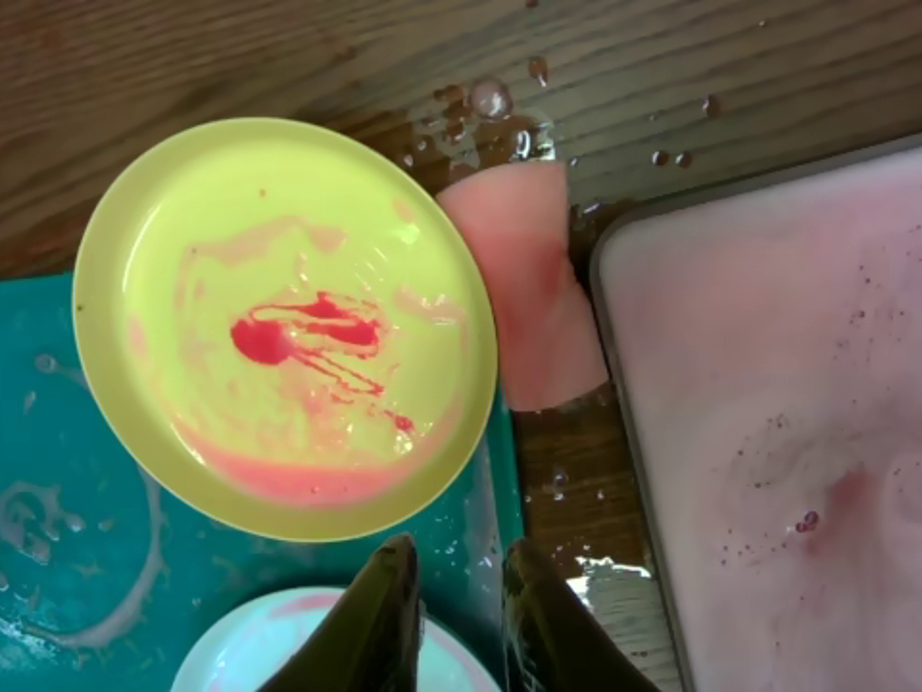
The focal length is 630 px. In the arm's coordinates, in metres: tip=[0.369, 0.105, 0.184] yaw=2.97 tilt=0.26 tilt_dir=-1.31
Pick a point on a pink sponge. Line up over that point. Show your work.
Pink sponge: at (519, 289)
Going straight down, the gripper lands at: (504, 354)
Error right in the image ≈ 0.006 m
Error up in the image ≈ 0.026 m
Image right, in the arm's axes = (cos(yaw), sin(yaw)) = (cos(2.97), sin(2.97)) = (-0.985, 0.171)
Image up, in the arm's axes = (-sin(yaw), cos(yaw)) = (-0.171, -0.985)
Move = error right * image right + error up * image up = 0.006 * (-0.985, 0.171) + 0.026 * (-0.171, -0.985) = (-0.010, -0.025) m
New position = tip + move = (0.369, 0.105) + (-0.010, -0.025) = (0.359, 0.080) m
Length of the move = sqrt((-0.010)^2 + (-0.025)^2) = 0.027 m
Already lined up (within 0.02 m)? 0.027 >= 0.02, so no
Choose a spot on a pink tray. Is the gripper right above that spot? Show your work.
Pink tray: at (848, 385)
Going straight down, the gripper lands at: (504, 354)
Error right in the image ≈ 0.143 m
Error up in the image ≈ -0.013 m
Image right, in the arm's axes = (cos(yaw), sin(yaw)) = (cos(2.97), sin(2.97)) = (-0.985, 0.171)
Image up, in the arm's axes = (-sin(yaw), cos(yaw)) = (-0.171, -0.985)
Move = error right * image right + error up * image up = 0.143 * (-0.985, 0.171) + (-0.013) * (-0.171, -0.985) = (-0.139, 0.037) m
New position = tip + move = (0.369, 0.105) + (-0.139, 0.037) = (0.230, 0.142) m
Length of the move = sqrt((-0.139)^2 + 0.037^2) = 0.144 m
Lined up (within 0.02 m)? 0.144 >= 0.02, so no
